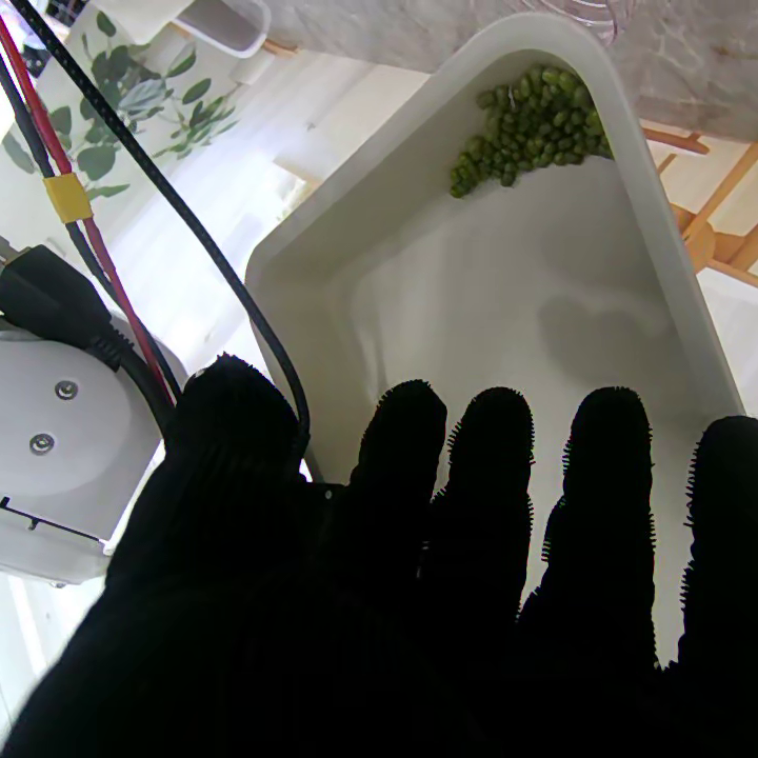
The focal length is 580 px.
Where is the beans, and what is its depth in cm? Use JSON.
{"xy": [532, 125], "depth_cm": 19.7}
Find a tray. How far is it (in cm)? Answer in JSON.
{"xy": [532, 294], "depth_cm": 22.2}
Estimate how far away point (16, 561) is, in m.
0.202
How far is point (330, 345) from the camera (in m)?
0.299
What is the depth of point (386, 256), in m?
0.274
